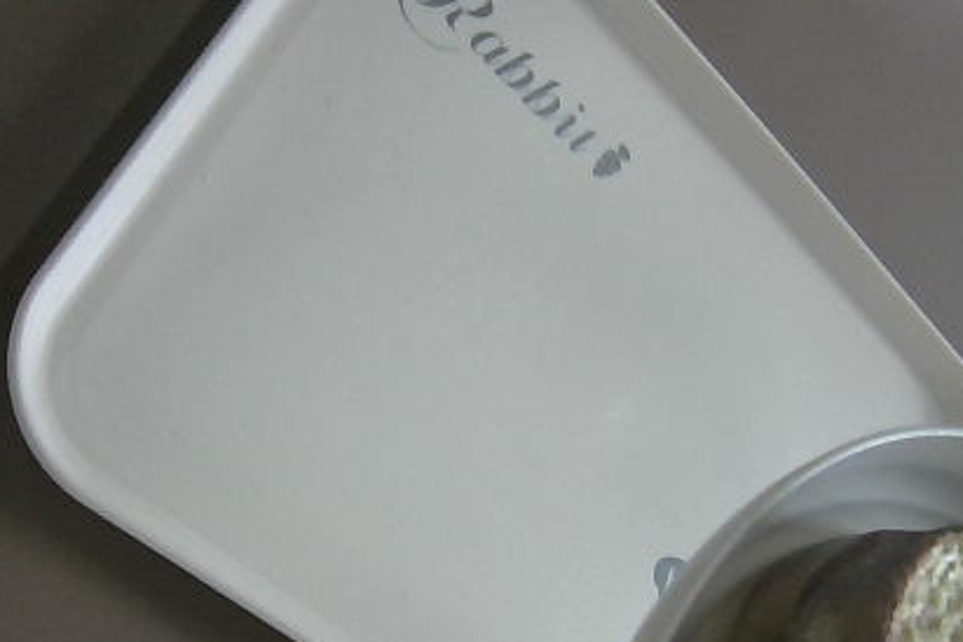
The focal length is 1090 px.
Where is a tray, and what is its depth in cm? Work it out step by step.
Position in the image: (411, 357)
Endpoints: (198, 64), (647, 568)
Apparent size = √((647 − 198)² + (568 − 64)²) = 675 px
Real size ≈ 18.8 cm
Depth = focal length × real size / apparent size = 1090 × 18.8 / 675 = 30.4 cm
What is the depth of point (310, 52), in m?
0.285
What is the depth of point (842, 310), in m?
0.391
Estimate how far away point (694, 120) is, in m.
0.358
